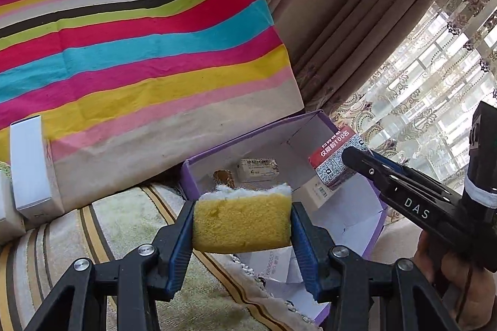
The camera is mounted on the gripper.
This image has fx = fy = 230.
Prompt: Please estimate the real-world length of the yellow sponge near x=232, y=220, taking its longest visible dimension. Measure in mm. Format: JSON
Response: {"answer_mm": 45}

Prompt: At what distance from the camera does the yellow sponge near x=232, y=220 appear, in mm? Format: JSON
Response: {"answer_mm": 98}

